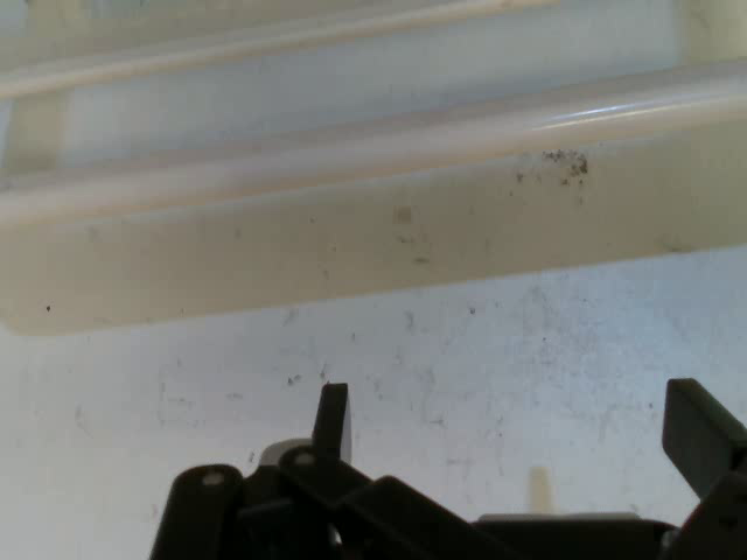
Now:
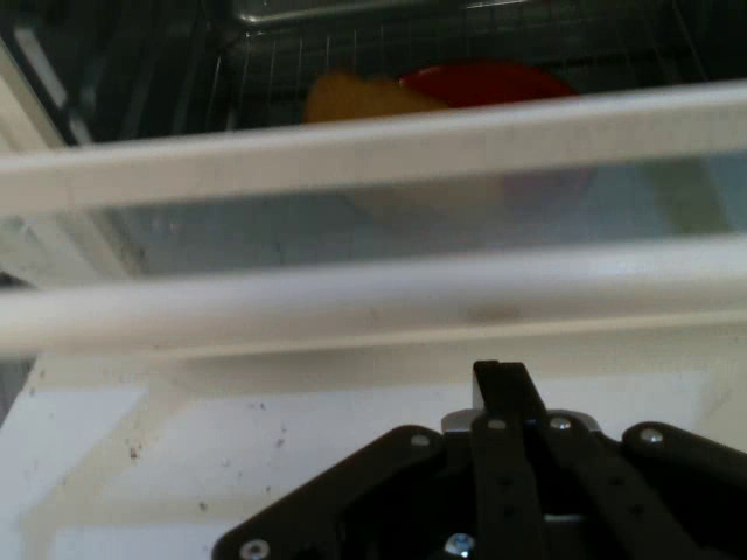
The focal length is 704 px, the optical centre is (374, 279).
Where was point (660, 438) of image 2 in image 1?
on the gripper
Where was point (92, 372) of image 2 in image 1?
out of view
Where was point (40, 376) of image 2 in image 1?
out of view
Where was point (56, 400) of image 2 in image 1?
out of view
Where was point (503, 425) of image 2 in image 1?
on the gripper
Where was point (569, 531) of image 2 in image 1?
on the gripper
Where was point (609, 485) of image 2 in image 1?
on the gripper
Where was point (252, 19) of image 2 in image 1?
out of view
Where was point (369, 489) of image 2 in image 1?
on the gripper
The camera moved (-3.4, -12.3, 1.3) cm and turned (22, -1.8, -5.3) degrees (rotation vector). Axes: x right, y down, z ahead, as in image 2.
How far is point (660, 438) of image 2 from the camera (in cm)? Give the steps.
In image 1: it moves with the camera, so can't triangulate
Depth ≈ 13.2 cm
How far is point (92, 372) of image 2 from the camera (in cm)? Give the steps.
In image 1: out of view, so can't triangulate
Depth ≈ 51.3 cm
